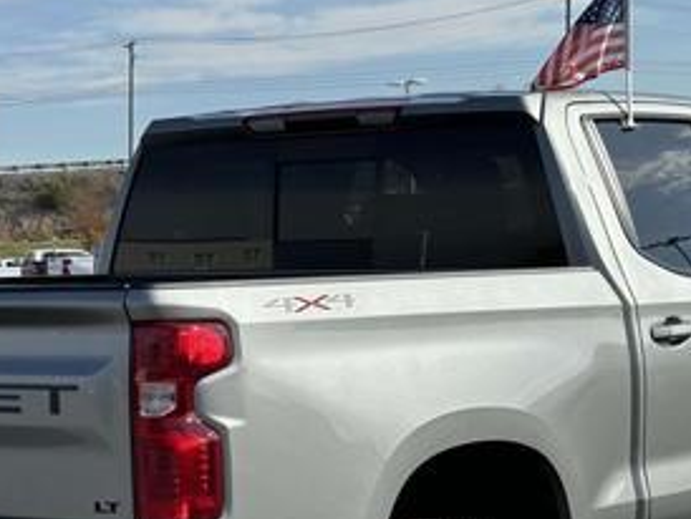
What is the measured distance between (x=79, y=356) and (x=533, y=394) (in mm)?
1395

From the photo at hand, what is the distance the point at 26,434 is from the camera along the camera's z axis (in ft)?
12.8

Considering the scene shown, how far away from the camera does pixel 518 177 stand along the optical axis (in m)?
5.35

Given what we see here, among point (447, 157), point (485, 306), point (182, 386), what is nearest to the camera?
point (182, 386)

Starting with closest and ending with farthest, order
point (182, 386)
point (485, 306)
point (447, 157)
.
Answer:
1. point (182, 386)
2. point (485, 306)
3. point (447, 157)

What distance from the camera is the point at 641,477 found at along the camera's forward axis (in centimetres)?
514

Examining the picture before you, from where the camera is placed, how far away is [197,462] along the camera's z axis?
379 centimetres

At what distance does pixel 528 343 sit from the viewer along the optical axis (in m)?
4.73

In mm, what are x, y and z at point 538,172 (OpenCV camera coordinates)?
(578, -260, 5296)

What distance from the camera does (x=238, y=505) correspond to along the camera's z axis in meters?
3.84

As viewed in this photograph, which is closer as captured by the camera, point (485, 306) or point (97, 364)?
point (97, 364)

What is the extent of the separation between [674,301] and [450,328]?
3.70ft

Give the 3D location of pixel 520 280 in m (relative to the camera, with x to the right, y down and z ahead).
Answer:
(0.48, 0.06, 4.78)

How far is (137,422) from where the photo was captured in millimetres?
3780

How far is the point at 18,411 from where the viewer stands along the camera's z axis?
3901mm

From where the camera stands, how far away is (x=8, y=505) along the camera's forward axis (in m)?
3.93

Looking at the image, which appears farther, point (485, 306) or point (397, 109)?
point (397, 109)

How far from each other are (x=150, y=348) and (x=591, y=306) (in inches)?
64.8

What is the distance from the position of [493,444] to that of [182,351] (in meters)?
1.20

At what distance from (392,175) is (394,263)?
0.94ft

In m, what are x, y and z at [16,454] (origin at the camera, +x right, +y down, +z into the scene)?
(-0.75, 0.44, 3.92)

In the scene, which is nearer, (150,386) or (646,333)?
(150,386)

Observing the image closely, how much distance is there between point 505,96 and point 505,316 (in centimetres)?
94
